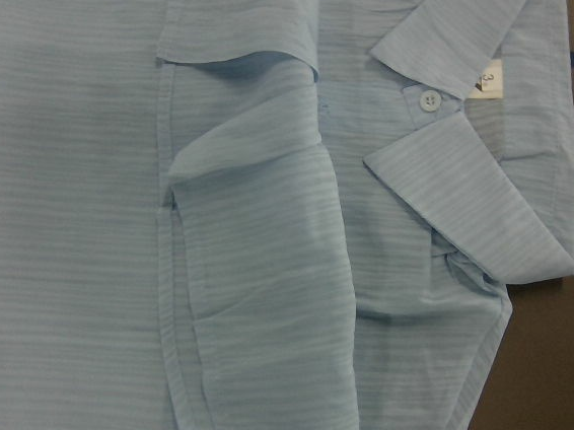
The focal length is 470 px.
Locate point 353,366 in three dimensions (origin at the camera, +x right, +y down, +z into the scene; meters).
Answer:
(0.034, 0.078, 0.243)

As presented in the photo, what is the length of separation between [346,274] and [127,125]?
0.151m

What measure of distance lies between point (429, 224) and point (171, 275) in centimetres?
14.2

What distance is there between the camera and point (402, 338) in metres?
0.244

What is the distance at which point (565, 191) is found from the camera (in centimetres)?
25.4

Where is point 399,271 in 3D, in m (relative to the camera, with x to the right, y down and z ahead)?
(0.060, 0.030, 0.251)

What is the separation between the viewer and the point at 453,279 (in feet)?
0.813

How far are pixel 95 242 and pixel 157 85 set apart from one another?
0.319 feet

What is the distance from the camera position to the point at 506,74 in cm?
26.8

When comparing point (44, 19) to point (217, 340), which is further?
point (44, 19)

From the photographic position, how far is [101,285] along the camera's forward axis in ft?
0.837

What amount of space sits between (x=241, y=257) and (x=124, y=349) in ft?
0.253

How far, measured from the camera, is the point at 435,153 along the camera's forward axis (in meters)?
0.263

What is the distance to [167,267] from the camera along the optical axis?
25.6cm

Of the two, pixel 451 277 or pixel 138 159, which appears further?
pixel 138 159

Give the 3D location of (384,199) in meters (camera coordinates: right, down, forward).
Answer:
(0.054, -0.009, 0.260)

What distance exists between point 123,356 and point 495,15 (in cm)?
28.3

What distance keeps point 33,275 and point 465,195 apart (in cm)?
24.0

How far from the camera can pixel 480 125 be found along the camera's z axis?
265 mm

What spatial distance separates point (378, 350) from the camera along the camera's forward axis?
0.244m

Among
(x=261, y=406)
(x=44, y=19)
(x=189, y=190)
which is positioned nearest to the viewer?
(x=261, y=406)

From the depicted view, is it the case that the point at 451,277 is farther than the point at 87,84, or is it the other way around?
the point at 87,84

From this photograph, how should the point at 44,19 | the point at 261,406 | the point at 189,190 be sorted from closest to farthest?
the point at 261,406 → the point at 189,190 → the point at 44,19
